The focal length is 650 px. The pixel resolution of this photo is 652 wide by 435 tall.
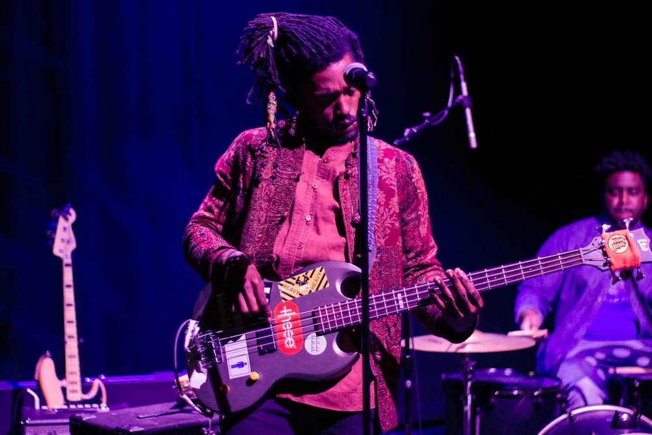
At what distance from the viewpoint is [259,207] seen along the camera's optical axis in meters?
2.48

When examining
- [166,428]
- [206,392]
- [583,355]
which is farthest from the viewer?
[583,355]

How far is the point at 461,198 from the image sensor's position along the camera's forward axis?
6.39m

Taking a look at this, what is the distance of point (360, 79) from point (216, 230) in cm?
95

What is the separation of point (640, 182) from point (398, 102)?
2247 mm

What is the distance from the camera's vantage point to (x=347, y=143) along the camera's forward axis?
2.60 meters

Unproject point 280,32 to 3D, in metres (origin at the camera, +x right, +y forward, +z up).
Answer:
(-0.18, 2.61, 0.74)

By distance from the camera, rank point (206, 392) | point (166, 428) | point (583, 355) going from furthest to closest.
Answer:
point (583, 355)
point (166, 428)
point (206, 392)

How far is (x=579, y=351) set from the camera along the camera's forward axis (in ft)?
16.0

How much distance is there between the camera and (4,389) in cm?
417

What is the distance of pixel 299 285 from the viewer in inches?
93.7

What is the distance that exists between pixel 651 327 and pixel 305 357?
3510 millimetres

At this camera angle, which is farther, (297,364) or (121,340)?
(121,340)

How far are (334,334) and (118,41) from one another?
12.9ft

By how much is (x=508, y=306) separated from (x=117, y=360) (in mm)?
3716

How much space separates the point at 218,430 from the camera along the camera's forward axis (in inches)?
145

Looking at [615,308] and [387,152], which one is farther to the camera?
[615,308]

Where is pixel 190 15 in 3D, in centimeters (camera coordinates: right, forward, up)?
(-116, 557, 173)

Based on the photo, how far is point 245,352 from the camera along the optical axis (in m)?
2.34

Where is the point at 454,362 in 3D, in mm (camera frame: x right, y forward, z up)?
(1269, 6449, -1434)

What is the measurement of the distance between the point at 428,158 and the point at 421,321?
395 cm

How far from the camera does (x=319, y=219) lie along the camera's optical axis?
247cm

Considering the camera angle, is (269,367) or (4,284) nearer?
(269,367)
